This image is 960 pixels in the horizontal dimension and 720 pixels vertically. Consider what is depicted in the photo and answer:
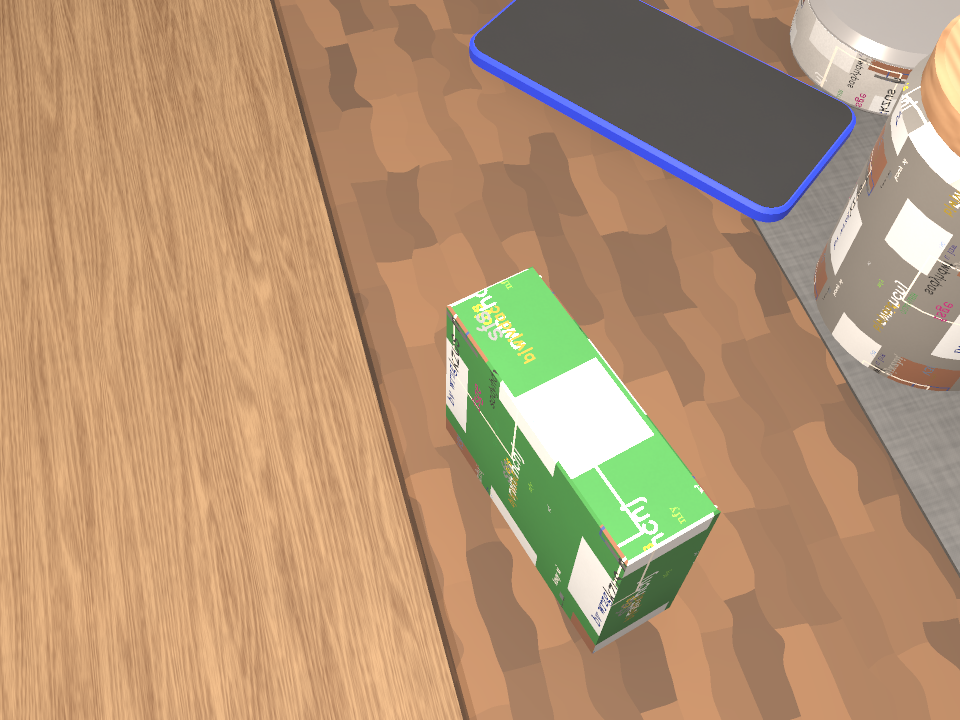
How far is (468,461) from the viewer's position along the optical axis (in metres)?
0.36

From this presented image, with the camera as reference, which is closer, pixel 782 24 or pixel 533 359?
pixel 533 359

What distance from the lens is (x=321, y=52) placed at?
0.47 meters

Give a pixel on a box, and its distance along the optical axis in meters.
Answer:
(570, 458), 0.281 meters

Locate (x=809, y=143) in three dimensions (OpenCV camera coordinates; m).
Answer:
(0.136, -0.089, 0.436)

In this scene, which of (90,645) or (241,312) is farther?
(241,312)

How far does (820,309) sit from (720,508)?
89 mm

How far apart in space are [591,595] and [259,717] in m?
0.78

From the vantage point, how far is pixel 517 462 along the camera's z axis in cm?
31.2

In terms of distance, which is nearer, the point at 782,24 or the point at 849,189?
the point at 849,189

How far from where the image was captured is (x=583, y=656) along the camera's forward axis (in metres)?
0.33

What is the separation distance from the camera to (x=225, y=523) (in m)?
1.10

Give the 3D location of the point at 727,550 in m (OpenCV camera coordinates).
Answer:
(0.082, 0.063, 0.350)

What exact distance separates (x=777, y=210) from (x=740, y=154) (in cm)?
3.1

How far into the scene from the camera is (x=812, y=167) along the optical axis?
429 mm

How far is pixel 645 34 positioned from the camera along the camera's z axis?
468mm

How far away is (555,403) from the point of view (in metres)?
0.29

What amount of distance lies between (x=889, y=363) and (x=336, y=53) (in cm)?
26.7
